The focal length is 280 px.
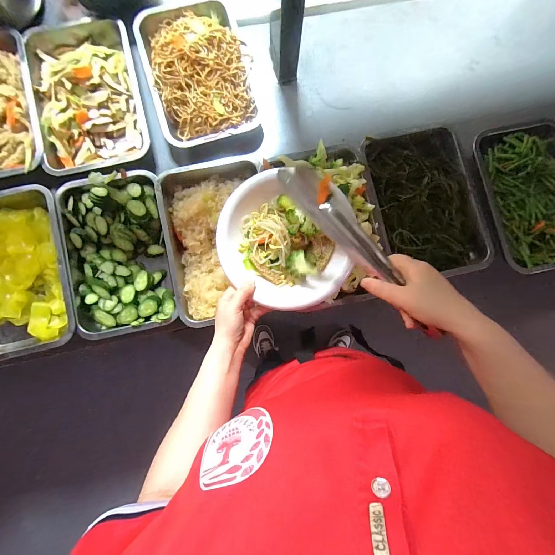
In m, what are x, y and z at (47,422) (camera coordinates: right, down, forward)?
(-0.497, 0.314, 0.614)

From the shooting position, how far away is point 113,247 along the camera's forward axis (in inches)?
21.91

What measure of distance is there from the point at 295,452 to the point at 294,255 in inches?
11.12

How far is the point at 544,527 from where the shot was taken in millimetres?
150

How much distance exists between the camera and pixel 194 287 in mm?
534

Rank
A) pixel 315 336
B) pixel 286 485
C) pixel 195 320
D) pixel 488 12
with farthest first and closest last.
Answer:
1. pixel 315 336
2. pixel 488 12
3. pixel 195 320
4. pixel 286 485

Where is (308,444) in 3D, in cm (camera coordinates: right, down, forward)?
(2.2, 11.6, 19.8)

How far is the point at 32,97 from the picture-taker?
53.5 cm

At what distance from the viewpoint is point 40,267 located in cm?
53.4

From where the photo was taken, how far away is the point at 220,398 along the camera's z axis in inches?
15.59

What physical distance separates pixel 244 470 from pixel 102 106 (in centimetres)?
67.5

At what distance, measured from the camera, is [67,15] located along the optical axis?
0.639m

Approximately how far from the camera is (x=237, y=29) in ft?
1.884

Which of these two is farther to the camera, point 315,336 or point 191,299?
point 315,336

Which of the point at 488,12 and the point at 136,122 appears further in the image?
the point at 488,12

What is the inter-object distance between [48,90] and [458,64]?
85.5cm

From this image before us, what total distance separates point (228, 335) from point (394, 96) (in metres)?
0.615

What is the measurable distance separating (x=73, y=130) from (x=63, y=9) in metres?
0.328

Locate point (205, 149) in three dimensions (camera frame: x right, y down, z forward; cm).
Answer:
(-14.5, -25.9, 57.9)

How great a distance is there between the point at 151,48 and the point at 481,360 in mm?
763

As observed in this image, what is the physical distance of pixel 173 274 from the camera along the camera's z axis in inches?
20.85

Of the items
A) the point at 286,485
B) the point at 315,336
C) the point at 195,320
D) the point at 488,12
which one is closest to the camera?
the point at 286,485
